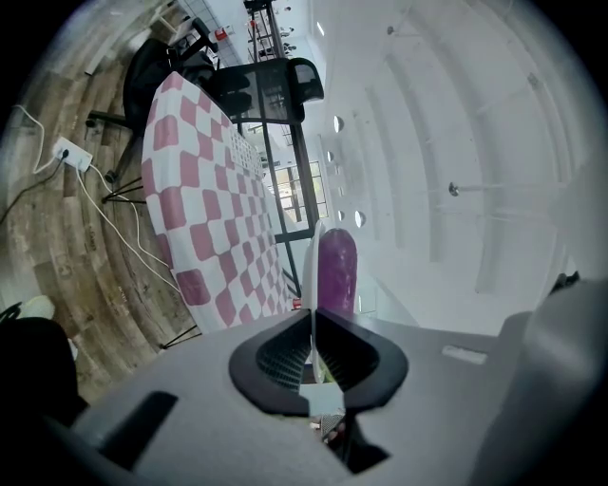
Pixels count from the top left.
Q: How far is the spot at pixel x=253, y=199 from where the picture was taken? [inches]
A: 26.1 inches
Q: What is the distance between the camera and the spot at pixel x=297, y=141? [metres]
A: 0.771 metres
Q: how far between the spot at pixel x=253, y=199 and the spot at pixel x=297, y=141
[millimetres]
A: 468 millimetres
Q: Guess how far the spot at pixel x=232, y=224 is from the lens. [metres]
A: 0.458 metres
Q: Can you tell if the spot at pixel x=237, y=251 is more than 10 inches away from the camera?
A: yes
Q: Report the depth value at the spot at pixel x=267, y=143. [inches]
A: 33.4 inches
